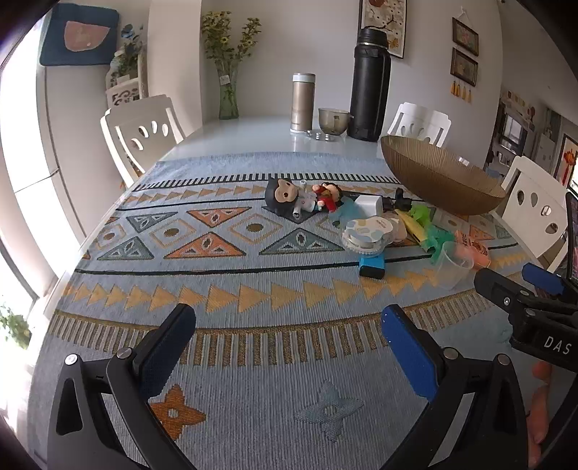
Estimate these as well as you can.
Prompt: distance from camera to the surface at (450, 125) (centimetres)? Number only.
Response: 55.2

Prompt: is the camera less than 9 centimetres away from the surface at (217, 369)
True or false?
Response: false

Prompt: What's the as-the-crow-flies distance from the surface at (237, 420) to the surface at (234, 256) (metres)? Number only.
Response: 0.145

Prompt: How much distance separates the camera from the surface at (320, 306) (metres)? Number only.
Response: 0.169

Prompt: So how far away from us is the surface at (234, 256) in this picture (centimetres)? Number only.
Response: 20.8

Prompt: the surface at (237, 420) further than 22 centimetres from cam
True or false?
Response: false

